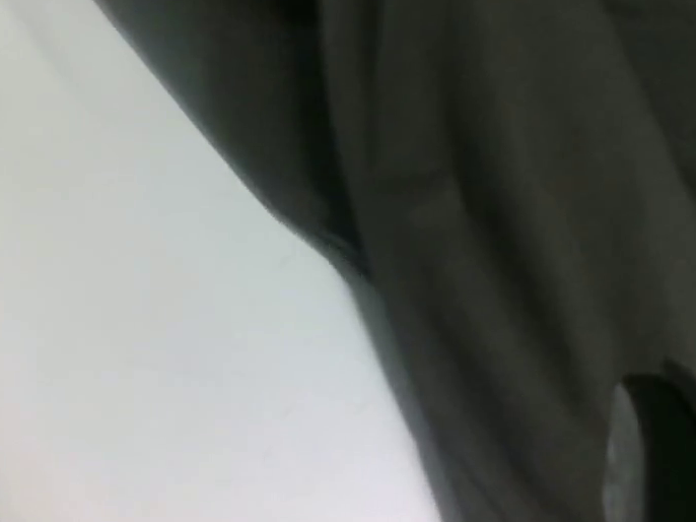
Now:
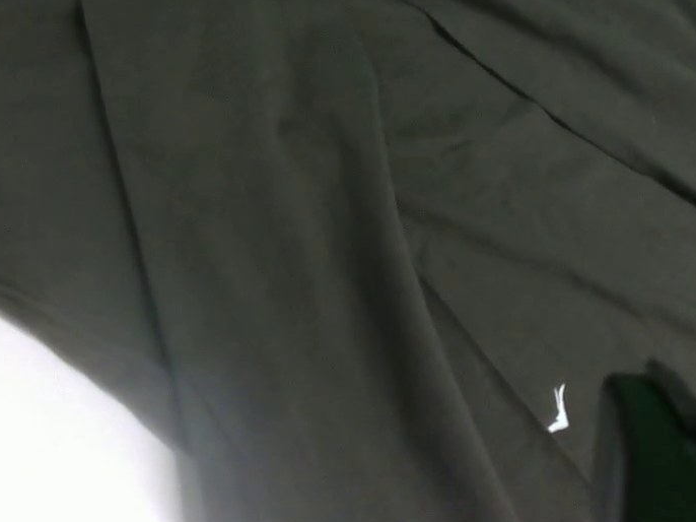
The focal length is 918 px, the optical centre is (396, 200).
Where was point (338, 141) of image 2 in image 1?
[686, 140]
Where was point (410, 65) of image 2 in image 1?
out of view
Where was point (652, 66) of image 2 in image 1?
out of view
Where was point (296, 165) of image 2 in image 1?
[640, 159]
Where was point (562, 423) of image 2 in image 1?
out of view
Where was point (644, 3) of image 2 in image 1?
out of view
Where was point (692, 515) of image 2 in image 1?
on the gripper
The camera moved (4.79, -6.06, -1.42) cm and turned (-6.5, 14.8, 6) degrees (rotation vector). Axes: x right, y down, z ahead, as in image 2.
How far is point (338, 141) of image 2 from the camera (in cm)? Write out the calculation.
Same point in image 1: (686, 140)
Lens distortion: small
With the camera's turn undone = (686, 140) rotated by (6.5, -14.8, -6) degrees = (429, 22)
Parallax in y = 22 - 141 = -119 px
Pixels from centre = 22 - 200 = -178 px
Depth = (focal length * move down - pixels from centre * move ahead) / parallax = (918 * (-6.06) - (-178) * (-1.42)) / (-119) = (-5563.08 - 252.76) / (-119) = -5815.84 / (-119) = 48.9 cm
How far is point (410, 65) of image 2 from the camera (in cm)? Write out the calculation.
Same point in image 1: out of view, so can't triangulate
Estimated depth: about 52.4 cm
